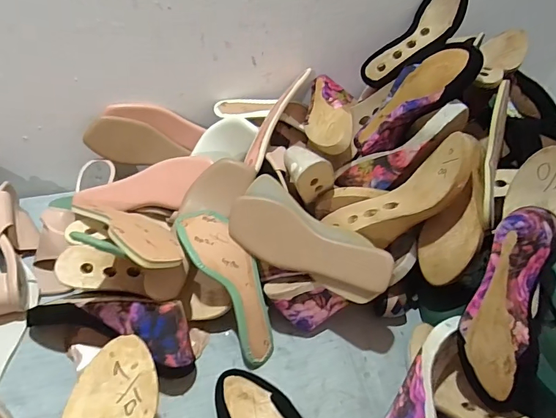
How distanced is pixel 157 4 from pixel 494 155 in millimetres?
558

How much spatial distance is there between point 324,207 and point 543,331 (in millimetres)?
353

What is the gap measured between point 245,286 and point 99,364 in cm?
20.2

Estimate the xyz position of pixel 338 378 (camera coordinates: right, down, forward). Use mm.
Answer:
(84, 230, 567)

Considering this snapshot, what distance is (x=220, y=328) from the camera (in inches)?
24.10

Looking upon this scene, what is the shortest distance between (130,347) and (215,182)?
0.884 ft

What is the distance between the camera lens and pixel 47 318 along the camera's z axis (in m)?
0.58

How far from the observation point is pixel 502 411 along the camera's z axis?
0.49m

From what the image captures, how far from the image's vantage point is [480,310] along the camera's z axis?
1.619 ft

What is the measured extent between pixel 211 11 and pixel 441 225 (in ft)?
1.58

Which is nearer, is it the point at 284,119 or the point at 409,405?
the point at 409,405

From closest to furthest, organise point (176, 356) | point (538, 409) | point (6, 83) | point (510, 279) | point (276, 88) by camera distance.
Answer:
point (510, 279), point (176, 356), point (538, 409), point (6, 83), point (276, 88)

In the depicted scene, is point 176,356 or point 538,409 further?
point 538,409

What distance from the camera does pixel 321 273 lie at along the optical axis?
0.56 m

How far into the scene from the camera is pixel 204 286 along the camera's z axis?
616 millimetres

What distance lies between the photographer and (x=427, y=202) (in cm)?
55.0

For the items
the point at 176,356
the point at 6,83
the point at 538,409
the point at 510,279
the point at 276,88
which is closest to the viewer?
the point at 510,279

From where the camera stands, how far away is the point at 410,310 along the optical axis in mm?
659

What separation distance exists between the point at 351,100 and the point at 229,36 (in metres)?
0.26

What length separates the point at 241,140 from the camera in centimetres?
73.0

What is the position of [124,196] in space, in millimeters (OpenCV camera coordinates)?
(-246, -21, 671)

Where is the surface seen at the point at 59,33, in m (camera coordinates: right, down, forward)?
(-0.317, -0.256, 0.606)
